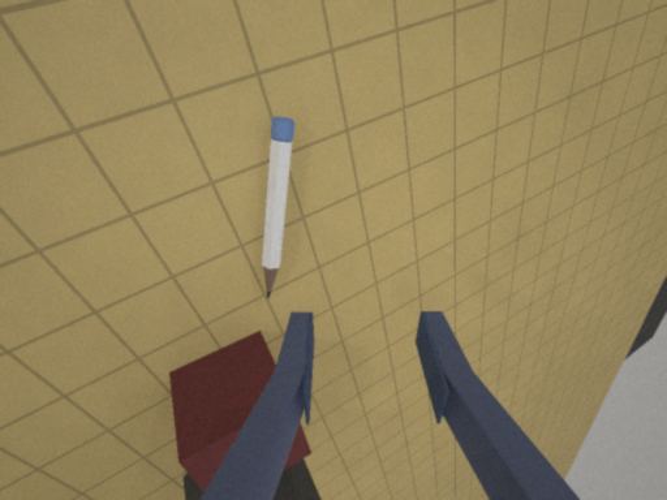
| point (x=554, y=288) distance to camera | 33.7 centimetres |
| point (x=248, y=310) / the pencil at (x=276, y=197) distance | 6.6 centimetres |
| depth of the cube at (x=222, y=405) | 14.9 centimetres |
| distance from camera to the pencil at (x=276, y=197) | 14.3 centimetres |
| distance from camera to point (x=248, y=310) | 17.4 centimetres |
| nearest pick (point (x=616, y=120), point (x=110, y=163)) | Point (x=110, y=163) |
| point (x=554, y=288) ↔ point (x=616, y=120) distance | 16.2 centimetres |
